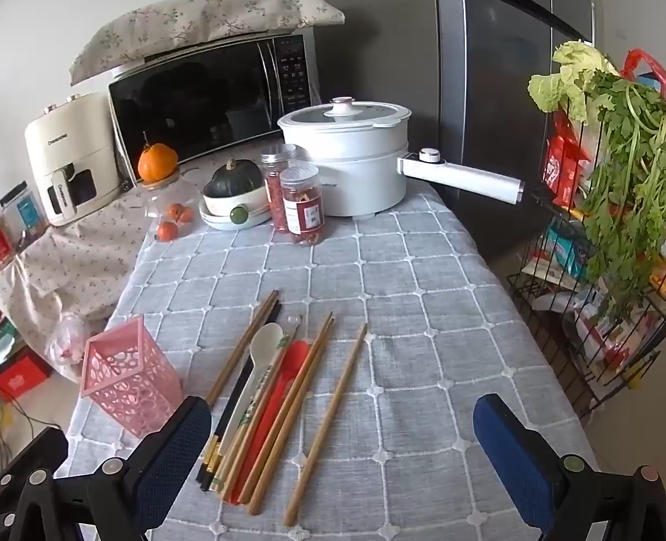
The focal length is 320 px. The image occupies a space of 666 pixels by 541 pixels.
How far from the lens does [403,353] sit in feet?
1.061

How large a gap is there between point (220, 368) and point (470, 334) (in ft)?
0.943

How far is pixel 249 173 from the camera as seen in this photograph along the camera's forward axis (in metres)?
0.550

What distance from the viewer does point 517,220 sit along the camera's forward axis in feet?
2.848

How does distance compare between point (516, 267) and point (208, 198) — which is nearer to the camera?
point (208, 198)

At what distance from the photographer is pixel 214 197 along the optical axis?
21.35 inches

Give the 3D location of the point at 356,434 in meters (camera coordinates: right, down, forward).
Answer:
(0.020, 0.145, 0.255)

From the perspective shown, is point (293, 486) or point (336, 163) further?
point (336, 163)

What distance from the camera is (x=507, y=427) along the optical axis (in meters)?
0.075

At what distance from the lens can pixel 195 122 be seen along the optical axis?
59.1cm

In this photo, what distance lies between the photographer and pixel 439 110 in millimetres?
593

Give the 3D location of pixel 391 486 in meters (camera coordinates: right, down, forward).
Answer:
(0.047, 0.174, 0.209)

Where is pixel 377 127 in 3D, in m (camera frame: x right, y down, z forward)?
(0.065, -0.217, 0.441)

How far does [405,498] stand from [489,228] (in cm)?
76.8

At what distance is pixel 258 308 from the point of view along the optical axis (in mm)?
402

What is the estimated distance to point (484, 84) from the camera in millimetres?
522

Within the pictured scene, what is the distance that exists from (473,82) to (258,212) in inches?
19.38

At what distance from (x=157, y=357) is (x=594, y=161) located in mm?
557

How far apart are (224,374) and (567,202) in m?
0.500

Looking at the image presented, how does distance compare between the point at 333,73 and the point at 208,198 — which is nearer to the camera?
the point at 208,198

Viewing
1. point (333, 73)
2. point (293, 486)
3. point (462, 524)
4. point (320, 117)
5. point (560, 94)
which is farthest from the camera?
point (333, 73)

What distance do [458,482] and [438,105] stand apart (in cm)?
66.6

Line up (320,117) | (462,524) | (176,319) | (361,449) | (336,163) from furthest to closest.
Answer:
(320,117) > (336,163) > (176,319) > (361,449) > (462,524)
